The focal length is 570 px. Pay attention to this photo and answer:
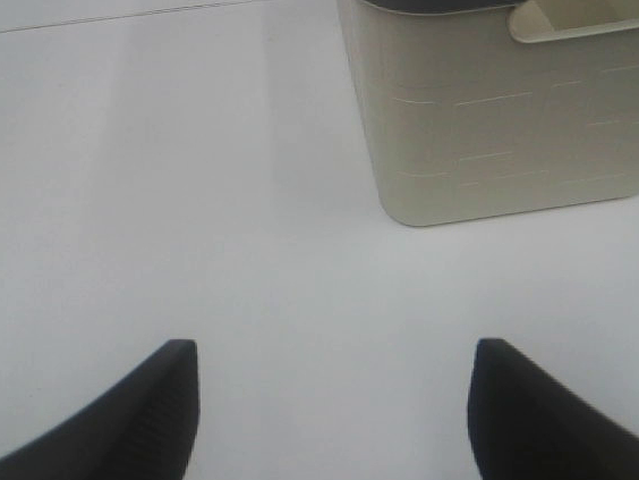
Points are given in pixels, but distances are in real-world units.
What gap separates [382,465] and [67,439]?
292 mm

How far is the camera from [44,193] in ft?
1.669

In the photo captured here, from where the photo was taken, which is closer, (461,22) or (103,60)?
(461,22)

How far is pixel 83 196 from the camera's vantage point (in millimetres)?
502

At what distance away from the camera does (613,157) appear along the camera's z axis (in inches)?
15.37

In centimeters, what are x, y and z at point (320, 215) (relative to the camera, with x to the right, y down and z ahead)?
(0.0, -2.1, 46.8)

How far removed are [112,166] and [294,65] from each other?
0.213m

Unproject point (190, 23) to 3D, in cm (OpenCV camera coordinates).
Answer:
(-14.9, -25.2, 66.4)

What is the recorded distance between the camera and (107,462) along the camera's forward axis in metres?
0.076

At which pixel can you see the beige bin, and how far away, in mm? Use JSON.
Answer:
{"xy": [516, 126], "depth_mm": 353}

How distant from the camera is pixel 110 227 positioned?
47.7cm

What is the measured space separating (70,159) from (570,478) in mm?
537

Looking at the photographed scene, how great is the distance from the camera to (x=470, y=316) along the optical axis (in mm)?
398

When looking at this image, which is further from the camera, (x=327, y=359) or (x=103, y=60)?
(x=103, y=60)

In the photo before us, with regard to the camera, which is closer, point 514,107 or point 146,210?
point 514,107

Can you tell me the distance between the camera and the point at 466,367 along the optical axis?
37.5 centimetres

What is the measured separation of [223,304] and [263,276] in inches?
1.44

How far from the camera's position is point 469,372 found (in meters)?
0.372
